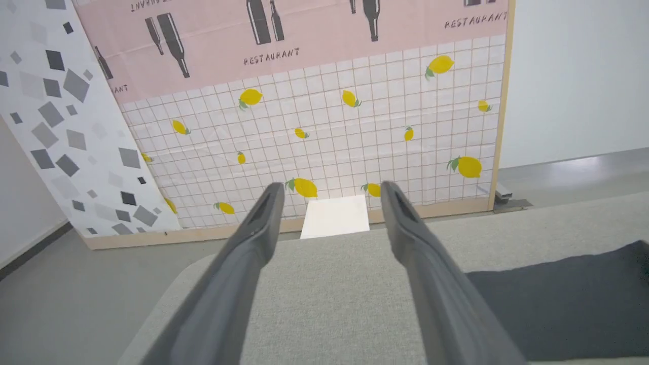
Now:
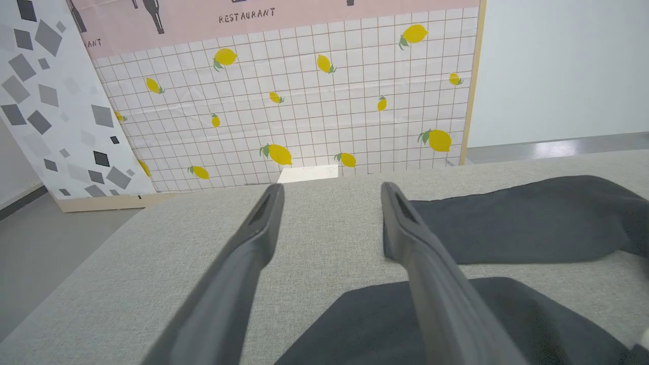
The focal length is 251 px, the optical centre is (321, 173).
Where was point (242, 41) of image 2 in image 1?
[267, 81]
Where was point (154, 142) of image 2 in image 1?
[180, 180]
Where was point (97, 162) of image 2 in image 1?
[124, 202]
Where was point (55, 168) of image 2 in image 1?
[82, 208]
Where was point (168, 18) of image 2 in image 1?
[194, 63]
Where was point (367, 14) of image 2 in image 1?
[392, 49]
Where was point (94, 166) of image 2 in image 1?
[121, 206]
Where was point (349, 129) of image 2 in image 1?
[375, 159]
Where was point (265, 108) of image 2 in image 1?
[290, 143]
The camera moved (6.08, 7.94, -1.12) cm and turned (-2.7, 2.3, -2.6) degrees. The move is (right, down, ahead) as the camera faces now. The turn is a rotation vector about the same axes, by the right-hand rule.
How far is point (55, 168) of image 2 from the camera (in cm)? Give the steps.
In image 1: (82, 208)
Lens distortion: too large to triangulate
Depth ≈ 105.7 cm
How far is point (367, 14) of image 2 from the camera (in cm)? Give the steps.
In image 1: (392, 49)
Lens distortion: small
Without the rotation = (392, 49) rotated by (2.7, -2.3, 2.6) degrees = (389, 39)
Parallax in y = 39 − 14 = 25 px
Pixels from centre = 39 − 173 = -134 px
Depth = (focal length × move down − pixels from centre × move ahead) ÷ parallax = (251 × 7.94 − (-134) × (-1.12)) ÷ 25 = (1992.94 − 150.08) ÷ 25 = 1842.86 ÷ 25 = 73.7 cm
